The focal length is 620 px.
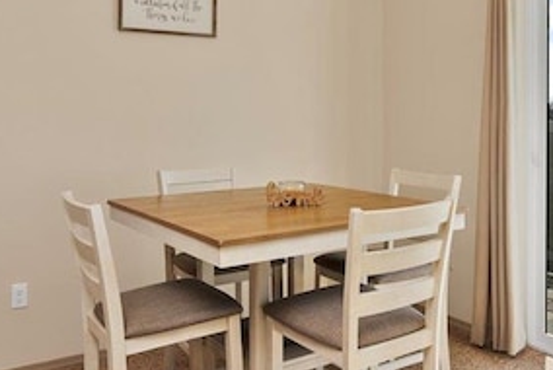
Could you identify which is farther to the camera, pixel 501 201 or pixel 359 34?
pixel 359 34

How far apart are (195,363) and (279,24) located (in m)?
2.07

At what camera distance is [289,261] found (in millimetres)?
2612

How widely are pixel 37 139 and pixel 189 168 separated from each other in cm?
80

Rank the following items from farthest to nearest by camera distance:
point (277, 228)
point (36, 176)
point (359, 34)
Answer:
point (359, 34) → point (36, 176) → point (277, 228)

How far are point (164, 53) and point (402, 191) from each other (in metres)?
1.67

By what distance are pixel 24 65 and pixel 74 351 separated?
1422 mm

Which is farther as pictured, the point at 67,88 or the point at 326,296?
the point at 67,88

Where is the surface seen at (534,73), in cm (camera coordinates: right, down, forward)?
(135, -59, 311)

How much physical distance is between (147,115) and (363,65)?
1497mm

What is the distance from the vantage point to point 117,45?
3187 mm

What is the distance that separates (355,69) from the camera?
398 cm

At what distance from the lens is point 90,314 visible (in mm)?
2166

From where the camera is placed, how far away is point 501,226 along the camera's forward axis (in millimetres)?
3120

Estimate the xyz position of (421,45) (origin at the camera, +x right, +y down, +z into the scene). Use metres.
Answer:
(0.90, -0.87, 3.73)

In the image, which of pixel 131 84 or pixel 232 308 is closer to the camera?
pixel 232 308

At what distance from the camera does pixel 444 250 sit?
1.98 meters

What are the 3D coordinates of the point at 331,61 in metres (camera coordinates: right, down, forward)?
(0.36, -0.80, 3.89)

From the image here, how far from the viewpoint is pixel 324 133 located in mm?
3915

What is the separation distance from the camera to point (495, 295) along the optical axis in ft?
10.4

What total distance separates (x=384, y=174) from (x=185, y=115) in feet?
4.80

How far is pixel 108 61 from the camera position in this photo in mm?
3170

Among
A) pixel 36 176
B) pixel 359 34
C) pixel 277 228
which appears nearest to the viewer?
pixel 277 228
